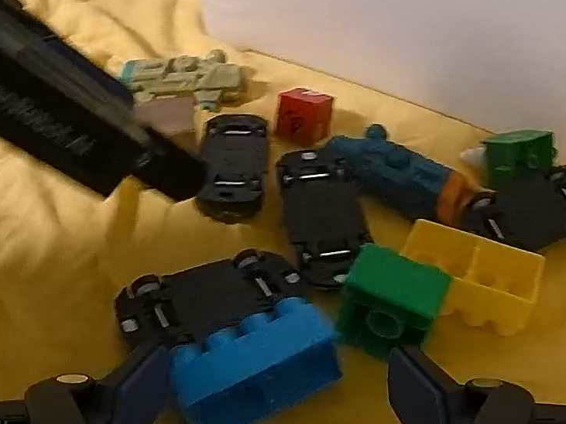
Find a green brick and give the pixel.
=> 392,299
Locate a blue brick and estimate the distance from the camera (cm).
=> 256,369, 16.0 centimetres
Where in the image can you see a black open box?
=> Not found.
